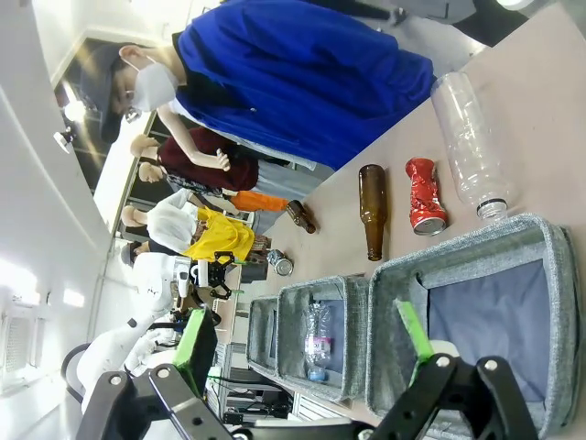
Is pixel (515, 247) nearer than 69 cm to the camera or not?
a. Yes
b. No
a
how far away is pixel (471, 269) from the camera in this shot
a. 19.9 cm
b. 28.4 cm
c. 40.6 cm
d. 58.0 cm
c
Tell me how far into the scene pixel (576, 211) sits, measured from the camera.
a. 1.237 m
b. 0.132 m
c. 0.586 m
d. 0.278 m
d
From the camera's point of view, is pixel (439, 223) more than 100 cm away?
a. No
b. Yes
a
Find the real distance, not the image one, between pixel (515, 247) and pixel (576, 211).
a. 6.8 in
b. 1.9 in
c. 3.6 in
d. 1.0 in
c
